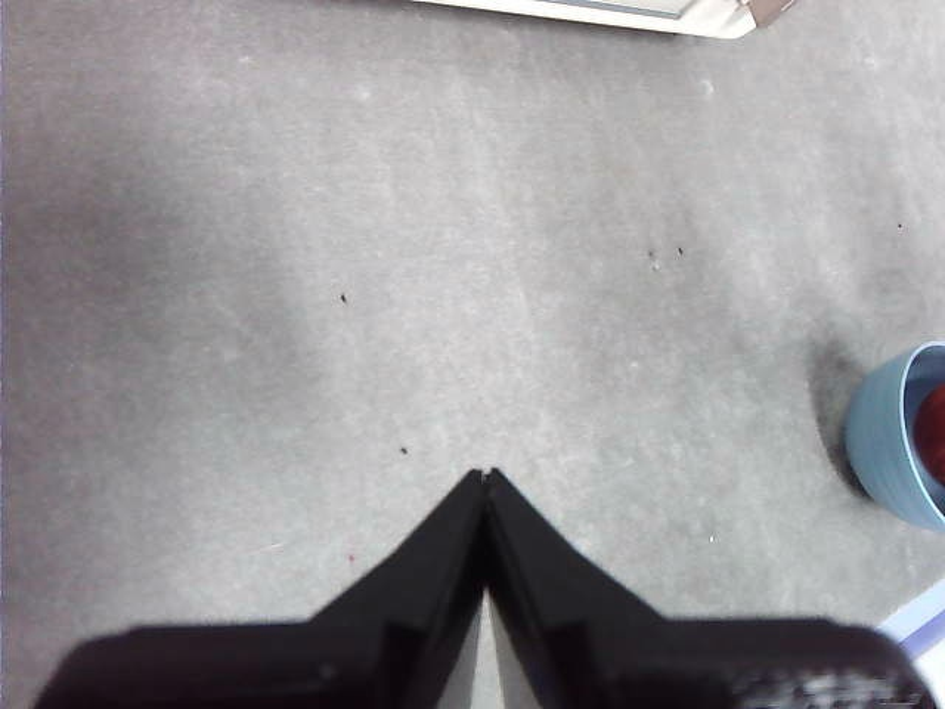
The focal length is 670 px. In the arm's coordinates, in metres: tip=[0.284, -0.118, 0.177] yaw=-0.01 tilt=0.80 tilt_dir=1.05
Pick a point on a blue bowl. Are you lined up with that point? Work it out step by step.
Blue bowl: at (891, 395)
Going straight down, the gripper lands at: (295, 550)
Error right in the picture ~ 0.326 m
Error up in the picture ~ 0.089 m
Picture right, in the arm's axes = (cos(yaw), sin(yaw)) = (cos(-0.01), sin(-0.01)) = (1.000, -0.010)
Picture up, in the arm's axes = (-sin(yaw), cos(yaw)) = (0.010, 1.000)
Move = error right * picture right + error up * picture up = 0.326 * (1.000, -0.010) + 0.089 * (0.010, 1.000) = (0.327, 0.086) m
Target = tip + move = (0.284, -0.118) + (0.327, 0.086) = (0.611, -0.032) m
Length of the move = sqrt(0.327**2 + 0.086**2) = 0.338 m
Lined up (within 0.02 m)? 0.338 >= 0.02, so no
